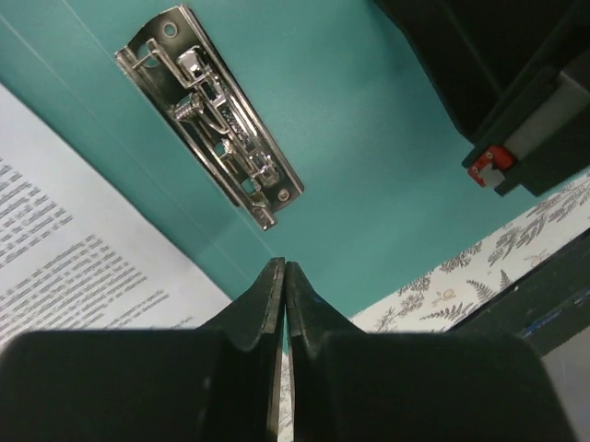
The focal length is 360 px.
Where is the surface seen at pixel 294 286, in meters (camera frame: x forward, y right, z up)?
(0.108, 0.002, -0.019)

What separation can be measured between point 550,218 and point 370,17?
195 millimetres

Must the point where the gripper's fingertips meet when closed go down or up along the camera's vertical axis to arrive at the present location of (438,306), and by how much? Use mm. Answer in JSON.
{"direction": "down", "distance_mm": 43}

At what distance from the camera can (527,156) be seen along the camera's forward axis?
9.5cm

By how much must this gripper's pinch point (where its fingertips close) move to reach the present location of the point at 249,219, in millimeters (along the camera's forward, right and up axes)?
(38, -19, 20)

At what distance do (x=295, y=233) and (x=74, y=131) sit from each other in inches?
4.50

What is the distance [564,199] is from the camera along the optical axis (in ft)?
0.79

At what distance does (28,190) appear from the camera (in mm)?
154

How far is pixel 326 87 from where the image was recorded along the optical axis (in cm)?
16.3

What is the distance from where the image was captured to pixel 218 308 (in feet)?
0.70

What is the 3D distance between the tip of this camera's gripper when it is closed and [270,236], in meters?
0.05

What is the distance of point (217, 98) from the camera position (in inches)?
6.02

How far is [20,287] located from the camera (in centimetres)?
17.6

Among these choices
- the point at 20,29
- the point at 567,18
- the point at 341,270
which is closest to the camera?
the point at 567,18

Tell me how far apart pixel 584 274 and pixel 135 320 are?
34.1 cm

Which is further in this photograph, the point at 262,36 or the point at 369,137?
the point at 369,137

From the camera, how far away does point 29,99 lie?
0.450ft

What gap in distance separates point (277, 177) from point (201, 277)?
71 mm

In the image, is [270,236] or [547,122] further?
[270,236]

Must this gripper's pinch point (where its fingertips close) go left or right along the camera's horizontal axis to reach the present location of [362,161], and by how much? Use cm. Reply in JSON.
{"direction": "right", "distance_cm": 4.0}

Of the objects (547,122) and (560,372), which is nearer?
(547,122)

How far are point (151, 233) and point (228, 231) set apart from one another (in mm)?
38

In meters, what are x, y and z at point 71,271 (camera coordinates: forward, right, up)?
(0.178, -0.107, -0.023)

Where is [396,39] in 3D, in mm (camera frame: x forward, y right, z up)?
(159, 48, 82)

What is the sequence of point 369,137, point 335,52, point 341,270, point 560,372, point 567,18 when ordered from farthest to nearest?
1. point 560,372
2. point 341,270
3. point 369,137
4. point 335,52
5. point 567,18

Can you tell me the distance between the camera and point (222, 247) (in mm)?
192

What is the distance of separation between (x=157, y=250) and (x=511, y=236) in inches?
9.01
